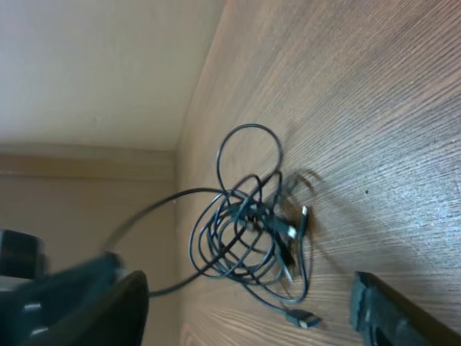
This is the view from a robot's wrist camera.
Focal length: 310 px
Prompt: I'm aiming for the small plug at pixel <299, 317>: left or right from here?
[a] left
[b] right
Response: b

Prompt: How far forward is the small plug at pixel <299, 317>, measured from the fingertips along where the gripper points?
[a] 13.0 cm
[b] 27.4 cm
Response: a

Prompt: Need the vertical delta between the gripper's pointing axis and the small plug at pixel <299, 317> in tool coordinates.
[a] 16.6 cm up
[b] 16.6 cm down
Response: b

